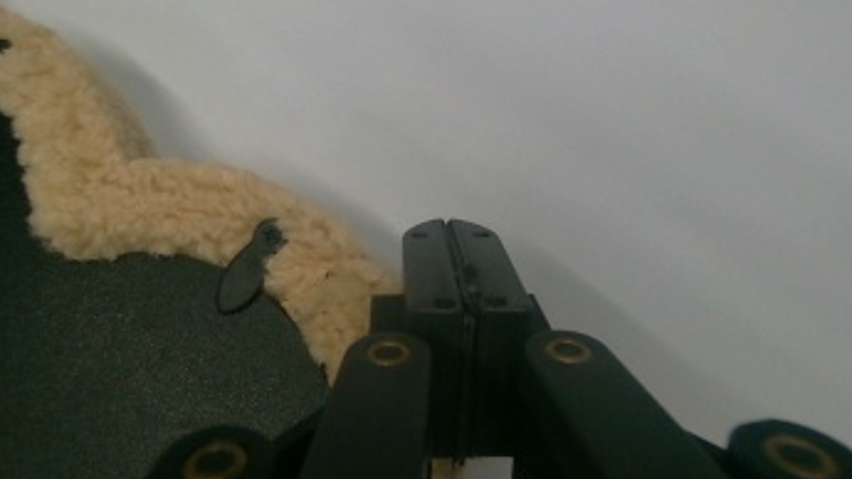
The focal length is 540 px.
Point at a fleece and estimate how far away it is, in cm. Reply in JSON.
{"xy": [122, 201], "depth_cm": 15.6}
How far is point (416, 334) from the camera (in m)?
0.084
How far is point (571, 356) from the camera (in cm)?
7.4
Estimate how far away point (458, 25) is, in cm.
17.0
